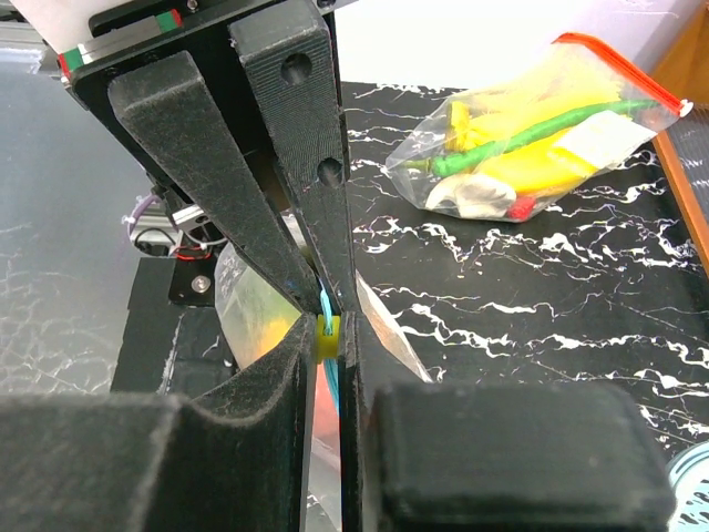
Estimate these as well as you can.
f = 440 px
- The spot at (x=228, y=201) — depth, in mm? Answer in JSON.
- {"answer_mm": 125}
- The spot at (x=245, y=239) — depth, in mm? Answer in JSON.
- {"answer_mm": 133}
- The spot at (x=48, y=375) — depth, in mm? Answer in JSON.
- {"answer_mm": 436}
- The spot at (x=192, y=59) — depth, in mm? Answer in JSON.
- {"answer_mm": 100}
- The spot at (x=358, y=226) — depth, in mm? Answer in JSON.
- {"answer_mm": 527}
